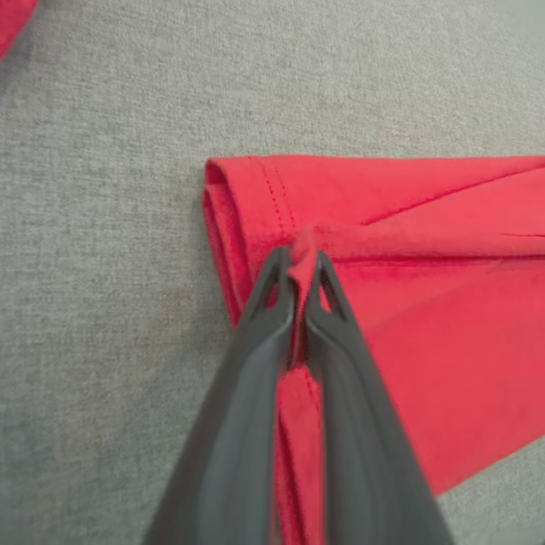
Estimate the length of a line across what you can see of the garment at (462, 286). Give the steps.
Actual size ≈ 14.4 cm
Edges: (459, 160), (467, 477)
Apparent size = sqrt((467 - 459)^2 + (477 - 160)^2) = 317 px
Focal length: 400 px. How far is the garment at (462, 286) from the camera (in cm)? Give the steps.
Depth = focal length * actual size / apparent size = 400 * 14.4 / 317 = 18.2 cm
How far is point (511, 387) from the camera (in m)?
0.180
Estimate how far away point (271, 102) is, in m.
0.153
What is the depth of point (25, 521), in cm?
8.8
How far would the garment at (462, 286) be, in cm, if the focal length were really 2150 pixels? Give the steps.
Depth = focal length * actual size / apparent size = 2150 * 14.4 / 317 = 97.7 cm
